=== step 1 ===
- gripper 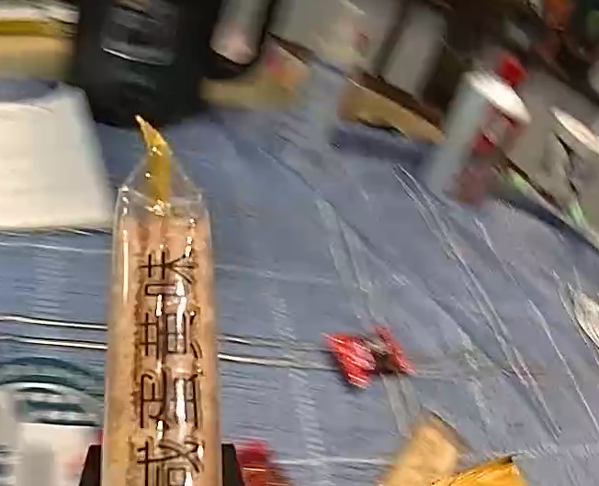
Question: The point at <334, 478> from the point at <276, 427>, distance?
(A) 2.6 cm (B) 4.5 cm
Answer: (B) 4.5 cm

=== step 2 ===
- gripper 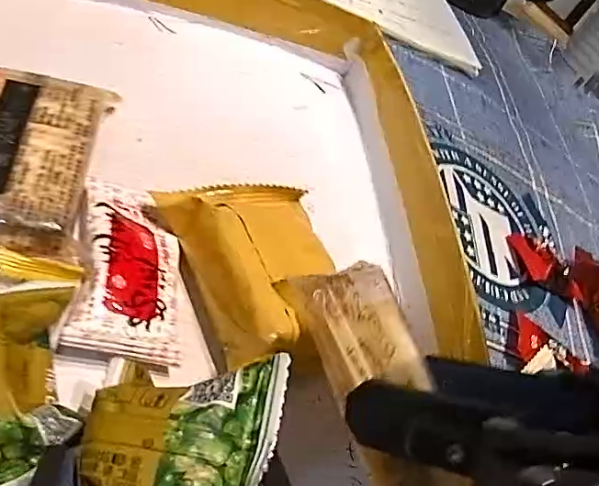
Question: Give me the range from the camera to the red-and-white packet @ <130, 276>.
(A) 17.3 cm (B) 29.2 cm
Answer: (A) 17.3 cm

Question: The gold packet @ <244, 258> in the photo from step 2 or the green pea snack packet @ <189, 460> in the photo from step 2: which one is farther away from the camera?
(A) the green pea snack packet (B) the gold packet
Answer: (B) the gold packet

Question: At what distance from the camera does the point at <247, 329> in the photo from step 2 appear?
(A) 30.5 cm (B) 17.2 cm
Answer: (B) 17.2 cm

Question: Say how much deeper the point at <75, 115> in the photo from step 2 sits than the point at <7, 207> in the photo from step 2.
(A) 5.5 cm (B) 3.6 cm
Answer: (B) 3.6 cm

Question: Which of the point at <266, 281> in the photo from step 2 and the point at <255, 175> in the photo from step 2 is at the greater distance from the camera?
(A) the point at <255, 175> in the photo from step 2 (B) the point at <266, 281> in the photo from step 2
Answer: (A) the point at <255, 175> in the photo from step 2

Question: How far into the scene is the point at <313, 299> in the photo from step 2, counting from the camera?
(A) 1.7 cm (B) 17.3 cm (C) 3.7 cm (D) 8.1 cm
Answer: (B) 17.3 cm

